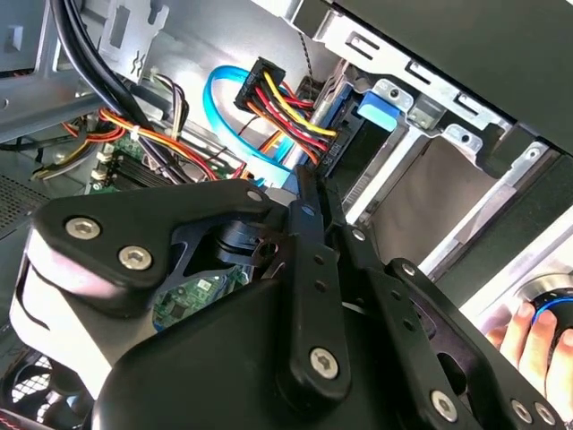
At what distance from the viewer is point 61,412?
31.3 cm

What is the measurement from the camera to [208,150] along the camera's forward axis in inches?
12.99

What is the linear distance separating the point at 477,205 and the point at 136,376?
0.145 meters

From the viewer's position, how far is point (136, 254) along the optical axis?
0.072 m

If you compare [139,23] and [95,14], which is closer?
[139,23]

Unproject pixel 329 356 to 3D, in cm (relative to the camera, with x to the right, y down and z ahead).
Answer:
(0.8, 2.7, 6.6)

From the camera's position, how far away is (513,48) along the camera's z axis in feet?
0.385

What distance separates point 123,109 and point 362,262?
0.187 metres

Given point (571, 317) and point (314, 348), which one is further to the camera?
point (571, 317)

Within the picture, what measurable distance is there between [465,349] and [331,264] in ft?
0.139

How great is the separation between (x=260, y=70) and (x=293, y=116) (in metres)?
0.024

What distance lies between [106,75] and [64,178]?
0.194 meters

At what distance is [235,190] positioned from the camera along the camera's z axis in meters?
0.111

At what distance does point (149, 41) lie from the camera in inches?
9.37

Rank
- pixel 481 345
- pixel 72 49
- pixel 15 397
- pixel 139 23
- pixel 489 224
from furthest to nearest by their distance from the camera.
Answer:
pixel 15 397, pixel 139 23, pixel 72 49, pixel 489 224, pixel 481 345

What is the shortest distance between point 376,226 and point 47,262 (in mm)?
275

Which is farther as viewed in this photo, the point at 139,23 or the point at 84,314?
the point at 139,23

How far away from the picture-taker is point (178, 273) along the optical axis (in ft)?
0.336

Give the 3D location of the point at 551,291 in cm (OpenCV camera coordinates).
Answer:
(25.7, 7.6, 33.9)

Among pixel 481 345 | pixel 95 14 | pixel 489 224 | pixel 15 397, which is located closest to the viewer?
pixel 481 345

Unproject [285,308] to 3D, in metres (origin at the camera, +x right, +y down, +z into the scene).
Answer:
(0.000, 0.021, 0.078)

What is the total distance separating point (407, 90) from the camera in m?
0.142

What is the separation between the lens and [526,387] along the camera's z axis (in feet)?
0.282
